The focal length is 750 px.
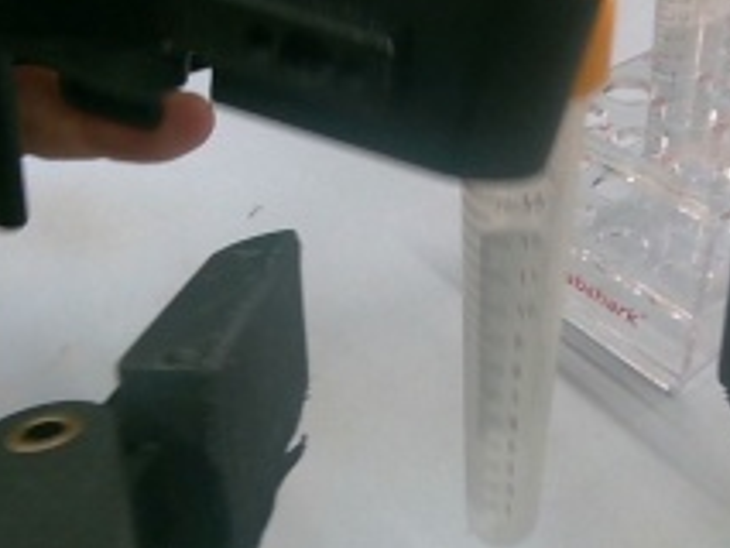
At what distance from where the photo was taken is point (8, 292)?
1.042ft

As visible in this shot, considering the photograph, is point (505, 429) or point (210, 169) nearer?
point (505, 429)

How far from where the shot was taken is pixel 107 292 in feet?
1.01

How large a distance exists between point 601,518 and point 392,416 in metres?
0.07

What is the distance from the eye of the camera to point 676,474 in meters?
0.21

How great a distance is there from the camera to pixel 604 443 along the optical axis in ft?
0.72

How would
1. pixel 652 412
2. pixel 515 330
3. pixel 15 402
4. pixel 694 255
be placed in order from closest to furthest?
pixel 515 330, pixel 694 255, pixel 652 412, pixel 15 402

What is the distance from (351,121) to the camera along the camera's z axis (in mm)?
85

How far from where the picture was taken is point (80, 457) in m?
0.07

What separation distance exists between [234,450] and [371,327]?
197 mm

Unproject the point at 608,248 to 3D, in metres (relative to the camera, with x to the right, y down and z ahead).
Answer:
(0.077, -0.008, 0.228)

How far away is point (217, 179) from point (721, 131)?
0.750 feet

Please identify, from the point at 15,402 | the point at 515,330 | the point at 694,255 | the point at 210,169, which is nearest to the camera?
the point at 515,330

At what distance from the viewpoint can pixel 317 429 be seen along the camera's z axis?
9.45 inches

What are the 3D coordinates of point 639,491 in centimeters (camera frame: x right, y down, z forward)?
(7.9, 6.3, 20.4)

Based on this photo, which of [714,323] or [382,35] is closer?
[382,35]

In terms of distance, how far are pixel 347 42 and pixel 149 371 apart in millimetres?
39

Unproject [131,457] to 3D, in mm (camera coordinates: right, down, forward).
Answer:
(-21, 17, 72)

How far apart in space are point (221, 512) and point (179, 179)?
30.8cm

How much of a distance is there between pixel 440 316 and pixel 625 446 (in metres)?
0.08

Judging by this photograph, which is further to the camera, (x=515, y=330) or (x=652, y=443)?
(x=652, y=443)

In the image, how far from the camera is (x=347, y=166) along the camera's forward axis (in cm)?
35.7

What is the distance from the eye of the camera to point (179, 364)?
0.237ft
